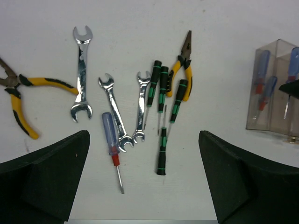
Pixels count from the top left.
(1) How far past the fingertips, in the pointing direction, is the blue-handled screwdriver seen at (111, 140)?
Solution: Around 97 mm forward.
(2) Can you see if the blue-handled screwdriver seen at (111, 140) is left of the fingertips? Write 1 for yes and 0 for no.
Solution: 1
